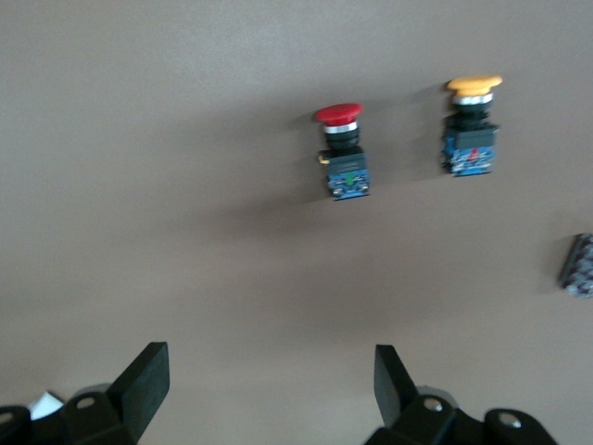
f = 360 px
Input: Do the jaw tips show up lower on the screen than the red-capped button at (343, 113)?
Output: Yes.
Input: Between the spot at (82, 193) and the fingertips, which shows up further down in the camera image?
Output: In the camera image, the fingertips appear further down.
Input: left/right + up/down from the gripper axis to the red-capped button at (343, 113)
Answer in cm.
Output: It's 5 centimeters to the right and 13 centimeters up in the gripper's frame.
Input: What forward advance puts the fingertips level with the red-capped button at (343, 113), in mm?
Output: Close to 140 millimeters.
